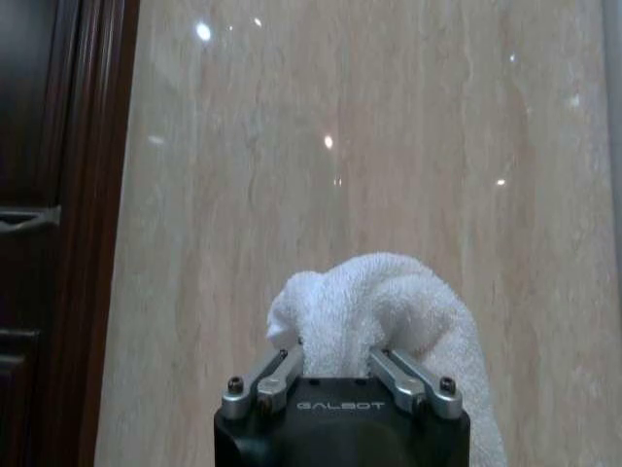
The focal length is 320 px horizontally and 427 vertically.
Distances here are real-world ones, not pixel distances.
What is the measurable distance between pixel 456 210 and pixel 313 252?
0.12 meters

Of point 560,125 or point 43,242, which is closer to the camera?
point 560,125

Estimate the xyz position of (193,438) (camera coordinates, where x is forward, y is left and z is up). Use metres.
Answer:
(0.268, 0.102, -0.128)

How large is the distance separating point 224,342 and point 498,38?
306 mm

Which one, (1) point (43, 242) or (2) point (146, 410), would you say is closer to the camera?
(2) point (146, 410)

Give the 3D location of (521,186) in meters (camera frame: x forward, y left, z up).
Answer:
(0.251, -0.165, 0.030)

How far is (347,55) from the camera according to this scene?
11.46 inches

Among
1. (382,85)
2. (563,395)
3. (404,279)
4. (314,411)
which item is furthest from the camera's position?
(382,85)

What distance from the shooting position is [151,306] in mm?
291

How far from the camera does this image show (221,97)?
0.31 meters

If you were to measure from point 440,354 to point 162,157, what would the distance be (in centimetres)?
28.0

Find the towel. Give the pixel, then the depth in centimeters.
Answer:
(389,301), 16.0 centimeters

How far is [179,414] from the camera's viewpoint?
0.27 metres

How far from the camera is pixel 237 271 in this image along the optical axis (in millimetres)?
281

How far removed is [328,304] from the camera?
16.5 cm

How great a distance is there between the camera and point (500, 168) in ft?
0.84

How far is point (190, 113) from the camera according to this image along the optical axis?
312mm

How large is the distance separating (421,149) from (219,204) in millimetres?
184
